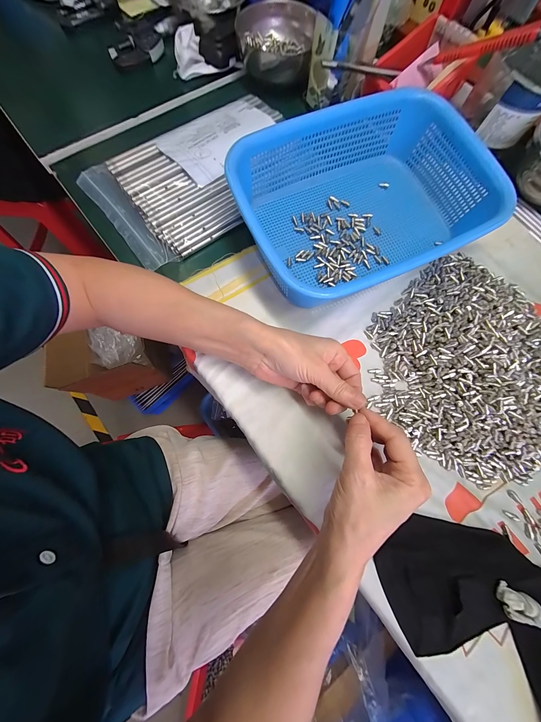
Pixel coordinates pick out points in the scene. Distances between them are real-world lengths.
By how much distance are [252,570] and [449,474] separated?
32.0 cm

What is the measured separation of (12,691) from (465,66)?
0.730 metres

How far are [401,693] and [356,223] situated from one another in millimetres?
1048

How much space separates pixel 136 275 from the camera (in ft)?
0.839

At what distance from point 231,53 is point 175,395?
0.875 meters

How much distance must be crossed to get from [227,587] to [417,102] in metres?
0.686

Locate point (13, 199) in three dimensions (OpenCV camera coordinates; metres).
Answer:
(-0.723, -0.452, 0.710)

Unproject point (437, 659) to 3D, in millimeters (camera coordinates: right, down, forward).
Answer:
(143, 254, 216)

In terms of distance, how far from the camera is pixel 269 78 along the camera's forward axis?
390mm

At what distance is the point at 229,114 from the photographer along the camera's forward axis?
14.38 inches

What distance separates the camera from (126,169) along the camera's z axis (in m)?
0.331

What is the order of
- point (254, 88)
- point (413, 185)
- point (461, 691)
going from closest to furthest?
point (461, 691) → point (413, 185) → point (254, 88)

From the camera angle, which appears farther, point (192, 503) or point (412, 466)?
point (192, 503)

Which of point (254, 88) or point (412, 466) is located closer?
point (412, 466)

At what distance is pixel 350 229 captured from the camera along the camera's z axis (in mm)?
329

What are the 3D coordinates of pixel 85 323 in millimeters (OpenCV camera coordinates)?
(-193, -39, 264)

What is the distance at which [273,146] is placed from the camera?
0.933 feet

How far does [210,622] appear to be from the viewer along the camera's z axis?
0.349m

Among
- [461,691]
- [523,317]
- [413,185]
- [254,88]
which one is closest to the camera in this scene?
[461,691]

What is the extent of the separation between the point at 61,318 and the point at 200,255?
0.170 meters

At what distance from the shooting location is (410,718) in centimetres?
57.6

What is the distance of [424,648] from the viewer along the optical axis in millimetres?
218
